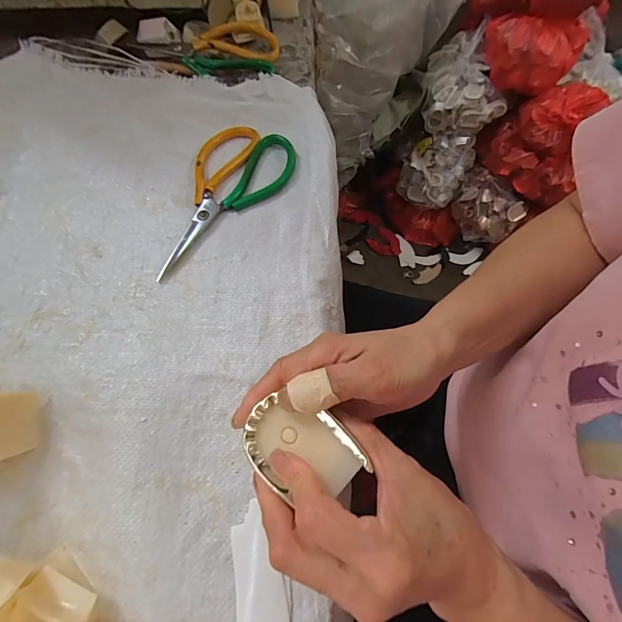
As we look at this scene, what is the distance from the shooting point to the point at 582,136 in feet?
0.858

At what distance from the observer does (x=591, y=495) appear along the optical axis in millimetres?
193

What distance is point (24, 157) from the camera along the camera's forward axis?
402 millimetres

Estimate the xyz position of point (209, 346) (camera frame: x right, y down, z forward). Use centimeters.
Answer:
(-8.8, 3.1, 31.7)

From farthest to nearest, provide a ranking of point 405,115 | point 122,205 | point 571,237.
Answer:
point 405,115
point 122,205
point 571,237

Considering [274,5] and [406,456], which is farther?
[274,5]

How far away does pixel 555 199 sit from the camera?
3.165 ft

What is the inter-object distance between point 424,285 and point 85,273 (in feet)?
3.152

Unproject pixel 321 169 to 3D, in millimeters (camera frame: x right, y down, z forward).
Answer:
(11, -151, 388)

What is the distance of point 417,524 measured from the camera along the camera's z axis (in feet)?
0.572

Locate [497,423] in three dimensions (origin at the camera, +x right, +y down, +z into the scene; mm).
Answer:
(136, 82, 266)

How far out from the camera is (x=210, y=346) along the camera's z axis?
0.317 m

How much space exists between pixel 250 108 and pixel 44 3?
0.983 feet

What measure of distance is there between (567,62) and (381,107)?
0.433 metres

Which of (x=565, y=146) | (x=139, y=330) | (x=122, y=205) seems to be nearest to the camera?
(x=139, y=330)

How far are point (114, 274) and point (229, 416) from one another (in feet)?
0.587

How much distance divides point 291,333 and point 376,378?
0.435ft

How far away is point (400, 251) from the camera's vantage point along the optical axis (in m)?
1.163

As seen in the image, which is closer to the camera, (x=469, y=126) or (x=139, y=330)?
(x=139, y=330)

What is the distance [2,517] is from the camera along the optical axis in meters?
0.269

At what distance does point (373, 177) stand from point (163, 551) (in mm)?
1116

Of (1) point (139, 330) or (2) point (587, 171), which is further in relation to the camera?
(1) point (139, 330)

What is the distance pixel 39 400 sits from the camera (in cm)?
29.1
